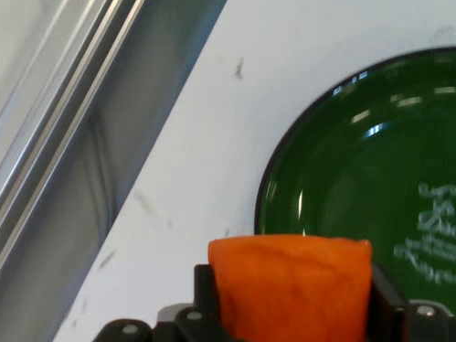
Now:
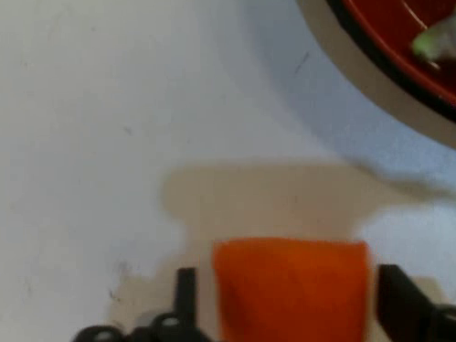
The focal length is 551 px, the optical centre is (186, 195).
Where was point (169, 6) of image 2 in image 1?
out of view
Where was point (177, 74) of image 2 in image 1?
out of view
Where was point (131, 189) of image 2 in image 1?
out of view
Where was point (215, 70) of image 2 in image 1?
out of view
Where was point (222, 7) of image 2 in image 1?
out of view
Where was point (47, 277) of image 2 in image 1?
out of view
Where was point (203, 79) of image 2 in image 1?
out of view
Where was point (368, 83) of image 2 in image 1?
out of view
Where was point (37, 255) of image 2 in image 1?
out of view
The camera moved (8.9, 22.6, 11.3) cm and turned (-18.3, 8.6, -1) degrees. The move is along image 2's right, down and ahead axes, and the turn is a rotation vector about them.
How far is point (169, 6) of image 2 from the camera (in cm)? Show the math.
In image 1: out of view, so can't triangulate
Depth by eye ≈ 25.7 cm
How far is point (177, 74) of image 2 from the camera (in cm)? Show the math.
In image 1: out of view, so can't triangulate
Depth by eye ≈ 25.6 cm
